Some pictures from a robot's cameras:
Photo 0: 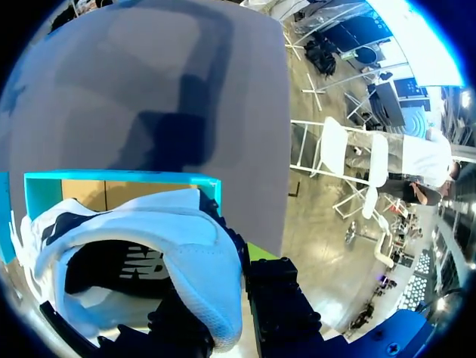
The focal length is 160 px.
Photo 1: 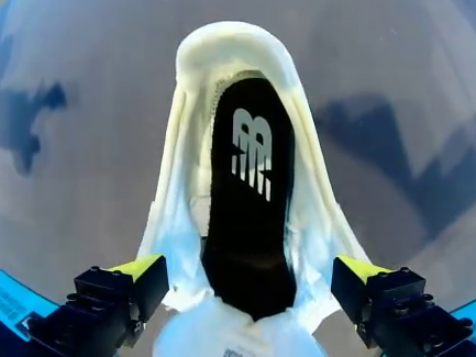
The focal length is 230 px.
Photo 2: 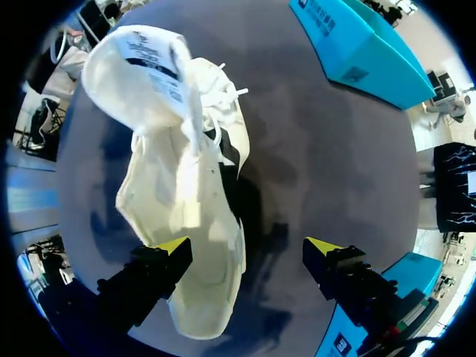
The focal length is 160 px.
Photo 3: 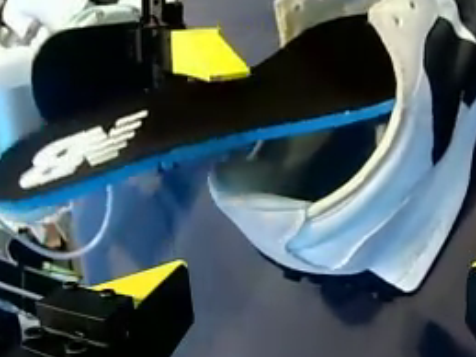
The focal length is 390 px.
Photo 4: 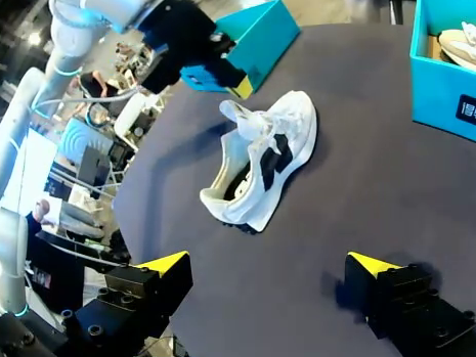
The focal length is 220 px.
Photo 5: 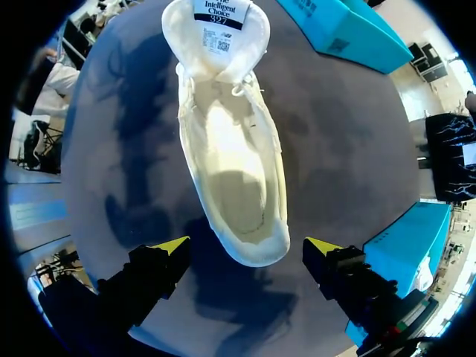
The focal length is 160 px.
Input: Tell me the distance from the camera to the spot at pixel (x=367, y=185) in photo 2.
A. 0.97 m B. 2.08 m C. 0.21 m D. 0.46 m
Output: C
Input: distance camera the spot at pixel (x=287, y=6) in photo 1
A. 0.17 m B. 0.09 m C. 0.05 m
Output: A
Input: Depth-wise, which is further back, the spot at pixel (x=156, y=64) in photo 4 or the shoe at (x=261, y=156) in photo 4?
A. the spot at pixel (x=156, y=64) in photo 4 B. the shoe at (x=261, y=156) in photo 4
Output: B
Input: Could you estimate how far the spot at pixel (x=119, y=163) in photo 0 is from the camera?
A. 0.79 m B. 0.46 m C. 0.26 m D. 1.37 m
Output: C
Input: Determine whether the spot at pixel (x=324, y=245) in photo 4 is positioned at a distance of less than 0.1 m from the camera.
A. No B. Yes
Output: A
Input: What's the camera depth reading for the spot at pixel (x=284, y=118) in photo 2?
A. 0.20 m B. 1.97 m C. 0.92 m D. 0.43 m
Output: A
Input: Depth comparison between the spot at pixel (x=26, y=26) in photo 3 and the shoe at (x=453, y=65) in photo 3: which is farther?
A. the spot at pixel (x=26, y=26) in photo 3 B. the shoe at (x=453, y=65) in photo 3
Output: A
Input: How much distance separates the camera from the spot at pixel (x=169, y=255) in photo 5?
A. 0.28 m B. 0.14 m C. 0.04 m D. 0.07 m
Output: D
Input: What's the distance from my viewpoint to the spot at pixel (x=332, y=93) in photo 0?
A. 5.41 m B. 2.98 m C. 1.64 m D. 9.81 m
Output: C
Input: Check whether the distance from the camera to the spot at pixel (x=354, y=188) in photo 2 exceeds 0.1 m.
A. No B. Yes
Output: B
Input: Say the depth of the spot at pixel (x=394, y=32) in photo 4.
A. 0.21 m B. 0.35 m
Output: B
